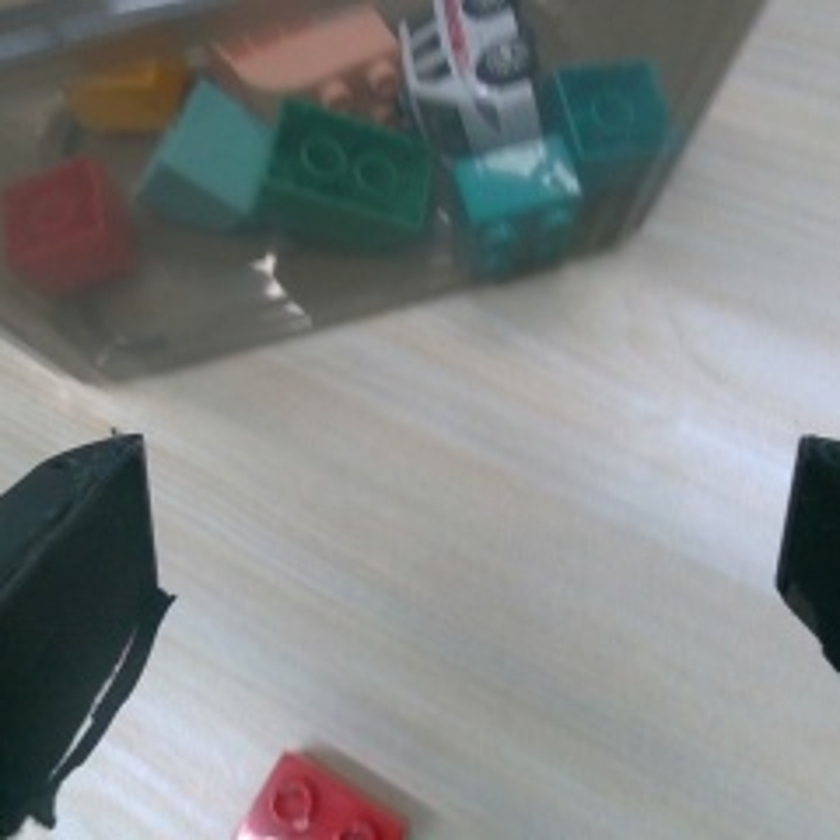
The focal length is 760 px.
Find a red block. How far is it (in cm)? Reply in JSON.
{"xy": [64, 211], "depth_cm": 14.9}
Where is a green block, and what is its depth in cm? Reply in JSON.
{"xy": [607, 110], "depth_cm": 17.3}
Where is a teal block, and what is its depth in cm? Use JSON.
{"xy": [208, 162], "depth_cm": 14.7}
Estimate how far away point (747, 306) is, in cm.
22.6
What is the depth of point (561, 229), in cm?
21.2
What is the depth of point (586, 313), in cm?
22.9
